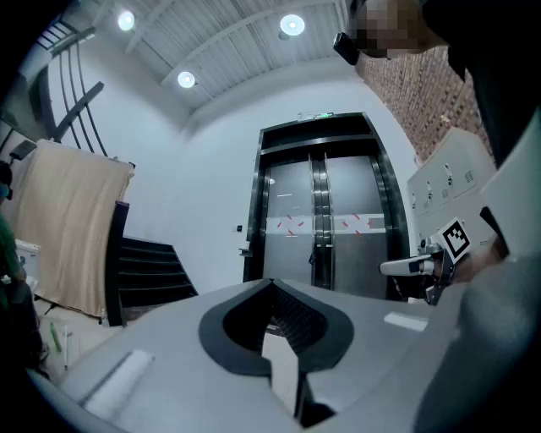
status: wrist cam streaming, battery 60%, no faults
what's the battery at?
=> The battery is at 60%.
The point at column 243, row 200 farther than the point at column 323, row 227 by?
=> Roughly 0.38 m.
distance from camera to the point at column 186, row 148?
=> Roughly 3.57 m.
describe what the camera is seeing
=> A fisheye view of a high-ceilinged white room with dark-framed double doors at the back, a beige curtain or panel on the left, light cabinets on the right, a person at the upper right and gripper parts in the foreground.
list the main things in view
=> Double doors, ceiling lights, a beige curtain or panel, dark slatted steps or shelving, light cabinets, a black-and-white square marker, a person at the upper right, part of another person at the left edge, and a pale surface with a dark gripper-like part in front.
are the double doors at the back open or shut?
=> The double doors are shut.
